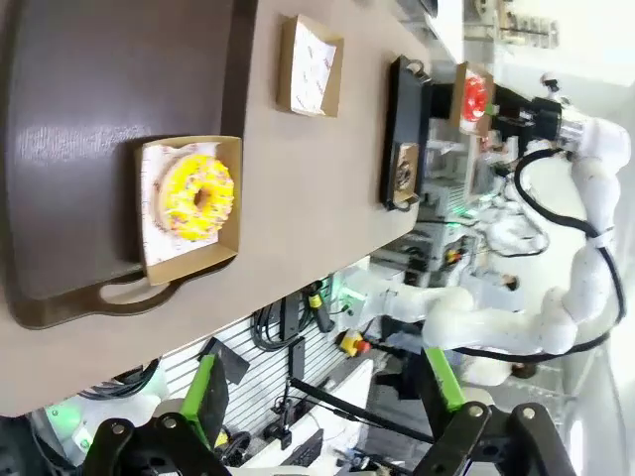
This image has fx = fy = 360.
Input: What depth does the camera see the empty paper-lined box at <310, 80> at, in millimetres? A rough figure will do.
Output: 531 millimeters.
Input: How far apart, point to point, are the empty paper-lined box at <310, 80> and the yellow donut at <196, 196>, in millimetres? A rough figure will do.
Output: 283 millimeters.
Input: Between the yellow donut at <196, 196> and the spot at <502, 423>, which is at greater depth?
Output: The yellow donut at <196, 196>.
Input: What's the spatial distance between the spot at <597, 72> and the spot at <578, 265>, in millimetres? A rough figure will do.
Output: 4131 millimeters.
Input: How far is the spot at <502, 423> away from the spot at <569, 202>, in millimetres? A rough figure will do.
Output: 4612 millimeters.
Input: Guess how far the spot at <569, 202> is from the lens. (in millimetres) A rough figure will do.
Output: 3571 millimeters.
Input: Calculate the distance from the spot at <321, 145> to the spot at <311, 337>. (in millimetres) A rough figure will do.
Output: 618 millimeters.
